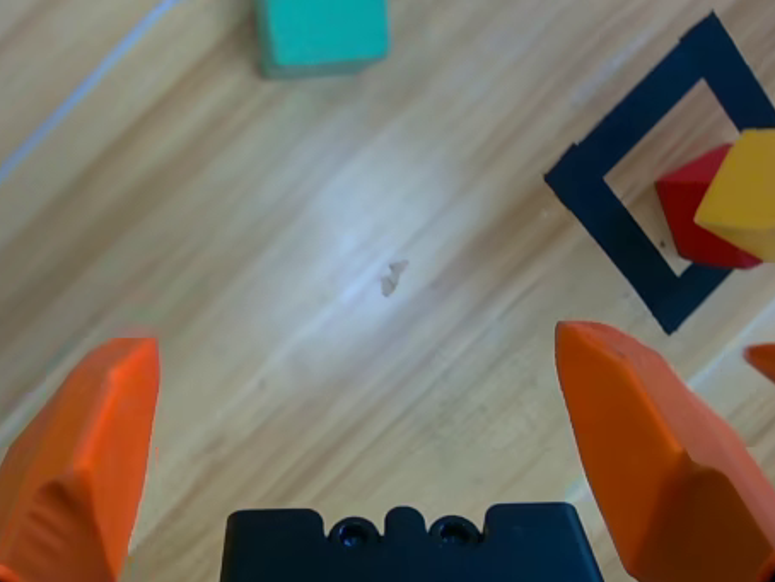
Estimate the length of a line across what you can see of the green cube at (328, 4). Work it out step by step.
Actual span ≈ 4.3 cm
Edges: (256, 8), (385, 1)
Span in the image = √((385 - 256)² + (8 - 1)²) = 129 px
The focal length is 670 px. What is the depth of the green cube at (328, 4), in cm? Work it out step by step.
Depth = focal length × actual span / span in the image = 670 × 4.3 / 129 = 22.3 cm
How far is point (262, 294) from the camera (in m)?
0.279
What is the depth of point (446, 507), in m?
0.316
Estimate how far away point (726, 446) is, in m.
0.095
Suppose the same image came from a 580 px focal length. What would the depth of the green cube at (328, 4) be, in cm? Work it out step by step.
Depth = focal length × actual span / span in the image = 580 × 4.3 / 129 = 19.3 cm
